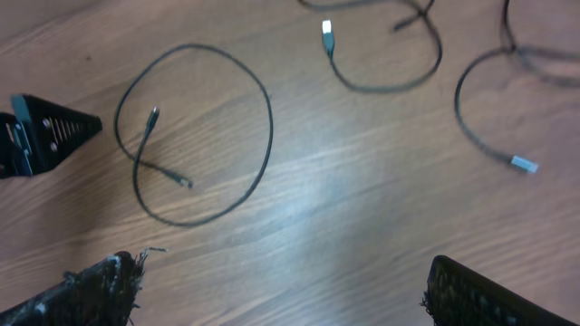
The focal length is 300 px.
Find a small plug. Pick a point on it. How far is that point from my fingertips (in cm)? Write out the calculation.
Where the fingertips would meet: pixel (286, 269), depth ≈ 9.5 cm
Small plug: pixel (522, 163), depth ≈ 37.2 cm
Ahead = object depth - fingertip depth = 37.2 - 9.5 = 27.7 cm
Right of the fingertips ≈ 30.0 cm
Down from the fingertips ≈ -3.3 cm
Distance = sqrt(ahead^2 + right^2 + down^2) = sqrt(27.7^2 + 30.0^2 + (-3.3)^2) = 41.0 cm
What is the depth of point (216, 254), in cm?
40.6
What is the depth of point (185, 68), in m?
0.46
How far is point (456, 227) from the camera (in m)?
0.38
